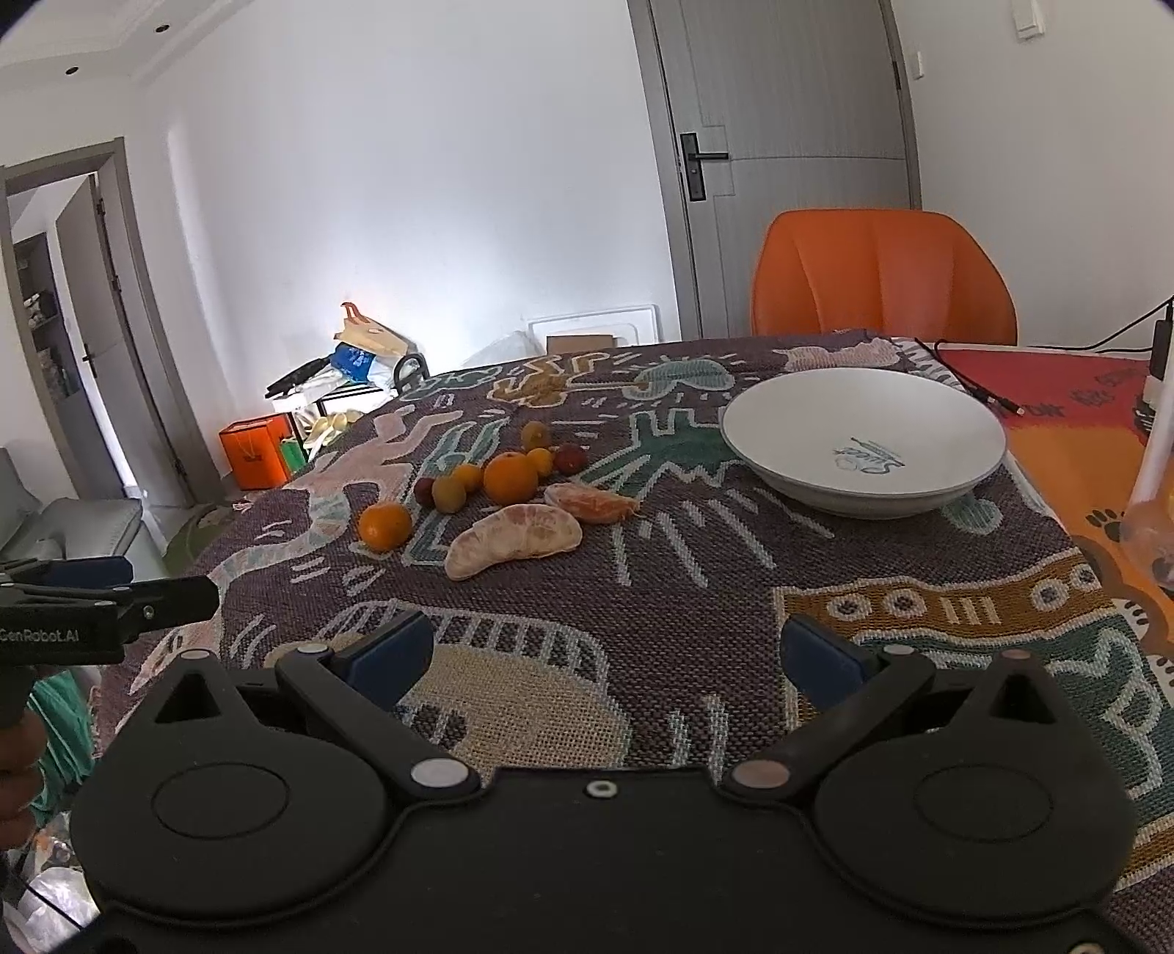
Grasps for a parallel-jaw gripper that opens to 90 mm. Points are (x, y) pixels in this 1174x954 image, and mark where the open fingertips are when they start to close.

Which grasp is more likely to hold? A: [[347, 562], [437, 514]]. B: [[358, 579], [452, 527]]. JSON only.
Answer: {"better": "A", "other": "misses"}

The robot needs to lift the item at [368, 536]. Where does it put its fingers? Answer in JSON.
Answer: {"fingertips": [[346, 556], [431, 512]]}

